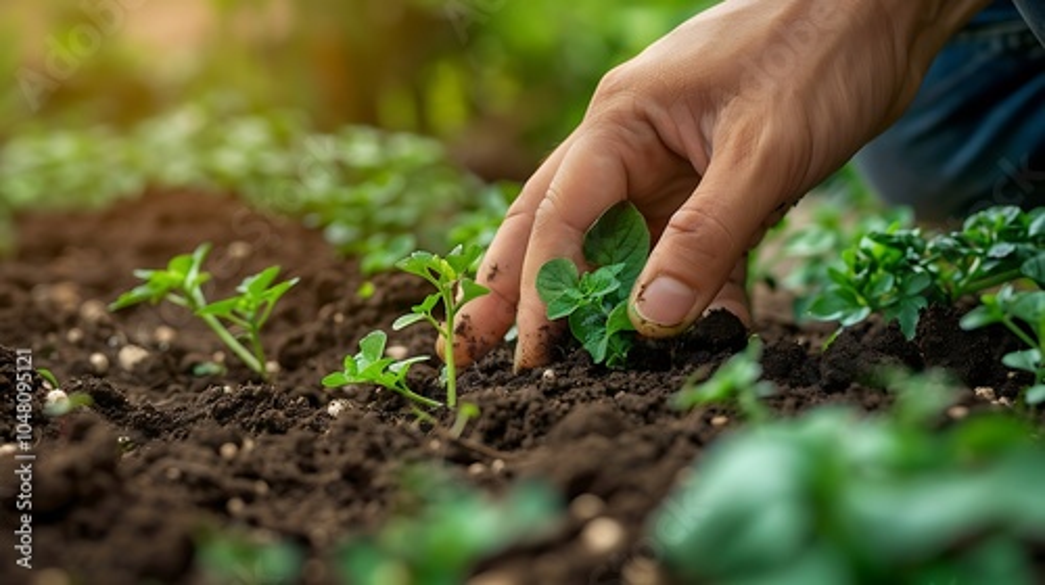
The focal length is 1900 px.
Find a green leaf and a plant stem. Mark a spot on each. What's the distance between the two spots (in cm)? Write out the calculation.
Green leaf: at (619, 241), depth ≈ 55.4 cm
Plant stem: at (224, 333), depth ≈ 58.8 cm
Gap across the image ≈ 12.4 cm
Depth gap = 58.8 - 55.4 = 3.4 cm
Total distance = sqrt(gap across the image^2 + depth gap^2) = sqrt(12.4^2 + 3.4^2) = 12.9 cm
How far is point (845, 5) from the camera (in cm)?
56.9
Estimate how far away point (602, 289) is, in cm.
53.2
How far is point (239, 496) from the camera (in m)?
0.446
